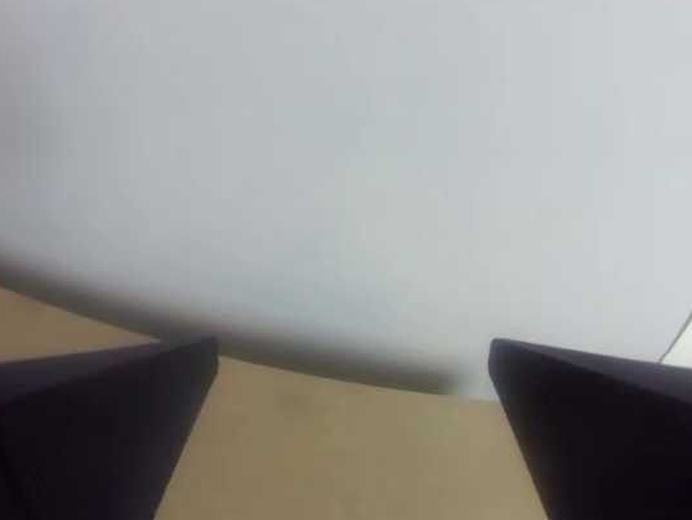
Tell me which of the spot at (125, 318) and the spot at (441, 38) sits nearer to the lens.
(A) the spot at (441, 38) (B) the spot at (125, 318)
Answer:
A
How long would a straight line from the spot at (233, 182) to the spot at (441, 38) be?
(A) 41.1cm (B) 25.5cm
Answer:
B
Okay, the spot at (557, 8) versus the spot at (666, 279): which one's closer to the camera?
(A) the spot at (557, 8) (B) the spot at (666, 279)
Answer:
A
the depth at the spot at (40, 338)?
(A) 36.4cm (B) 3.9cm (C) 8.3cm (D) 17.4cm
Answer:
A
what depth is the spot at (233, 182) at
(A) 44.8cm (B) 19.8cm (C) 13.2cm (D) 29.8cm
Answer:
A
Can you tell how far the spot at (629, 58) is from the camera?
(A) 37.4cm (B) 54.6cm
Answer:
A
